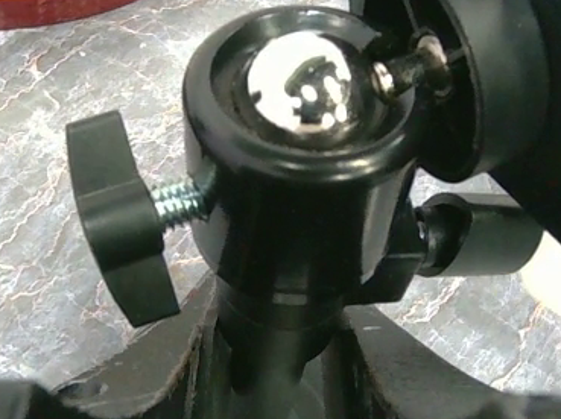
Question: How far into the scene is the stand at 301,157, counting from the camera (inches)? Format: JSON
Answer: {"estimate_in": 2.7}

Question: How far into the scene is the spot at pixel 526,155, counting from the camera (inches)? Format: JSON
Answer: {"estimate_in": 2.9}

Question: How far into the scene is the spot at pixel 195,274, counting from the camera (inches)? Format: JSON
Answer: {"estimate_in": 9.5}

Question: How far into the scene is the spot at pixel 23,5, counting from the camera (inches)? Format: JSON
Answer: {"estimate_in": 10.7}

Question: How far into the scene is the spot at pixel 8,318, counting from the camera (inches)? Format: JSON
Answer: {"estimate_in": 8.6}

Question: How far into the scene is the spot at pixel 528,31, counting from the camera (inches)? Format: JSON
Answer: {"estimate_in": 2.5}

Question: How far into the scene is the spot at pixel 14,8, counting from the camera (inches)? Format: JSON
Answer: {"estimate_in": 10.8}

